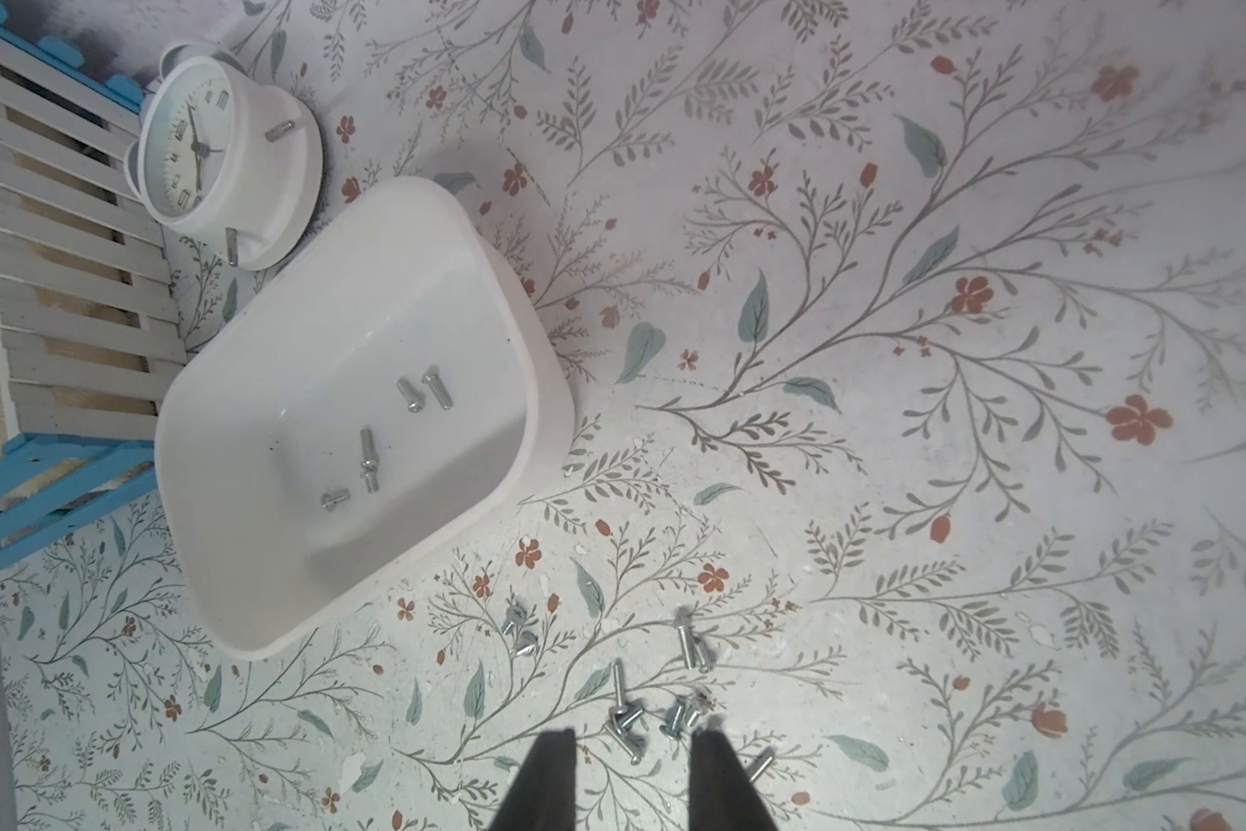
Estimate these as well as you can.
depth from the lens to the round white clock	31.7 cm
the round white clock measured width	12.3 cm
